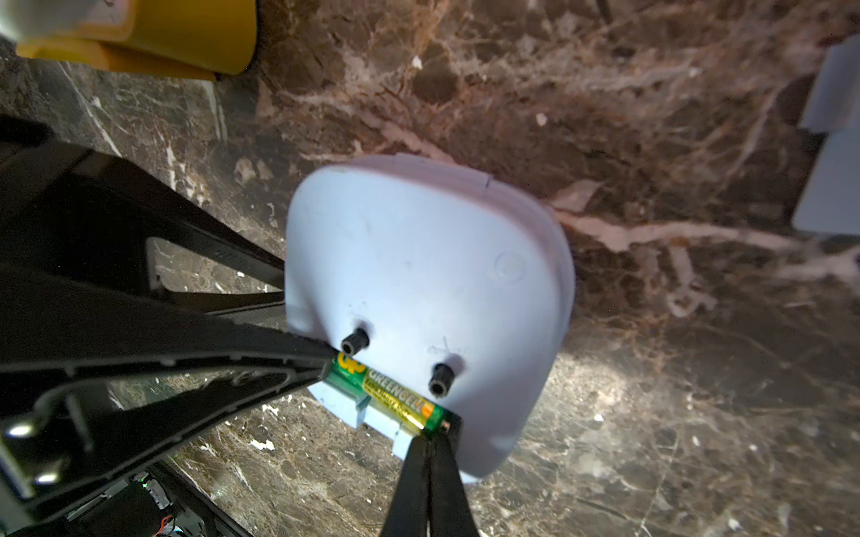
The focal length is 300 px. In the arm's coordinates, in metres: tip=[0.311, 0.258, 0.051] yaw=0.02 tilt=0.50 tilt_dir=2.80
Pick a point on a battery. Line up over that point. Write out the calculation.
Battery: pixel (385, 389)
Going straight down, the gripper lands at: (471, 375)
Offset right in the picture: about -0.014 m
Offset up in the picture: about 0.016 m, ignoring height (the point only appears below the landing spot because of the viewpoint)
Picture right, in the arm's axes = (cos(yaw), sin(yaw)) = (cos(0.02), sin(0.02)) = (1.000, 0.020)
Picture up, in the arm's axes = (-sin(yaw), cos(yaw)) = (-0.020, 1.000)
Move = offset right * picture right + offset up * picture up = -0.014 * (1.000, 0.020) + 0.016 * (-0.020, 1.000) = (-0.014, 0.016) m
Target = tip + move = (0.311, 0.258) + (-0.014, 0.016) = (0.297, 0.274) m
Distance to move = sqrt((-0.014)^2 + 0.016^2) = 0.021 m
Lined up to begin with (within 0.02 m)? 0.021 >= 0.02, so no
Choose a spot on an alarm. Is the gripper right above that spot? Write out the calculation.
Alarm: pixel (418, 261)
Going straight down, the gripper lands at: (471, 375)
Offset right in the picture: about -0.001 m
Offset up in the picture: about 0.058 m
Picture right, in the arm's axes = (cos(yaw), sin(yaw)) = (cos(0.02), sin(0.02)) = (1.000, 0.020)
Picture up, in the arm's axes = (-sin(yaw), cos(yaw)) = (-0.020, 1.000)
Move = offset right * picture right + offset up * picture up = -0.001 * (1.000, 0.020) + 0.058 * (-0.020, 1.000) = (-0.002, 0.058) m
Target = tip + move = (0.311, 0.258) + (-0.002, 0.058) = (0.309, 0.316) m
Distance to move = sqrt((-0.002)^2 + 0.058^2) = 0.058 m
Lined up (within 0.02 m)? 0.058 >= 0.02, so no
